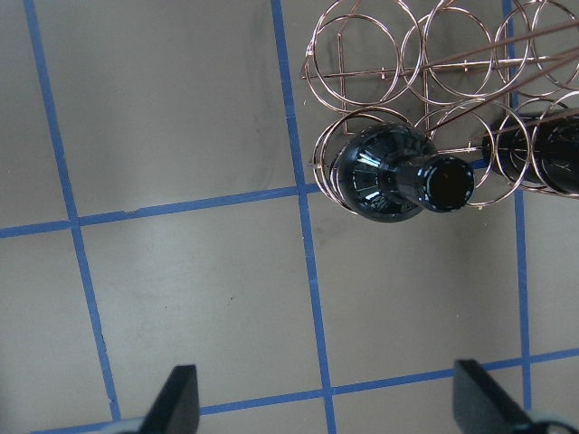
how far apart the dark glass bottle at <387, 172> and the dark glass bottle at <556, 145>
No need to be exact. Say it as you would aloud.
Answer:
sixteen centimetres
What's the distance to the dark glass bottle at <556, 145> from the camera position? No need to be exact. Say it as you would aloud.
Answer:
thirty-two centimetres
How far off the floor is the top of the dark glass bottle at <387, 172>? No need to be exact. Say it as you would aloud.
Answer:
twenty-five centimetres
